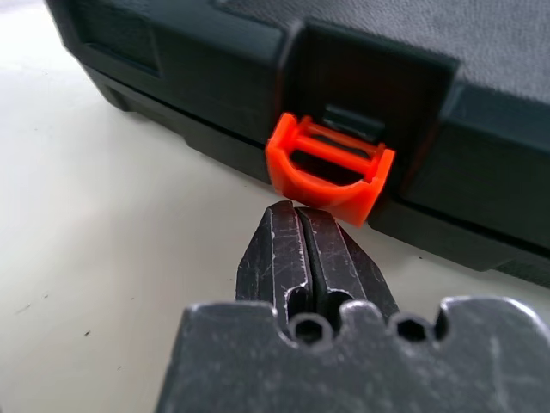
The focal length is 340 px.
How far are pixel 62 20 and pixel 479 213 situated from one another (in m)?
0.134

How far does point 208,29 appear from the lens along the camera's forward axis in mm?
80

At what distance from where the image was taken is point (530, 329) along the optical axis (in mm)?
49

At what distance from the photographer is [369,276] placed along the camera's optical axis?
0.066m

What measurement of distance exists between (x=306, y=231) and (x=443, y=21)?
0.055 metres

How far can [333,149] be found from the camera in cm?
8.3

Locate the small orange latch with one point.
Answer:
(331, 169)

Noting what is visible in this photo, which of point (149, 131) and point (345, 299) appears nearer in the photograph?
point (345, 299)

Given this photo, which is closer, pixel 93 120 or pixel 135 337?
pixel 135 337

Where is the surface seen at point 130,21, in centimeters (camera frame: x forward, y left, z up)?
(9.2, 3.8, 5.0)

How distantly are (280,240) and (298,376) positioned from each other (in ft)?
0.106

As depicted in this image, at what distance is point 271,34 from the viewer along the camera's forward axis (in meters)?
0.076

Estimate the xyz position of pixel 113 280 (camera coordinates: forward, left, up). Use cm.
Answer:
(11.1, 5.2, -2.5)

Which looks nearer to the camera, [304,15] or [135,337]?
[304,15]

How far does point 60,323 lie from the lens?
105 millimetres

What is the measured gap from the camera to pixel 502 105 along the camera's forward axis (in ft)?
0.213

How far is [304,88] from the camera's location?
8.5 centimetres
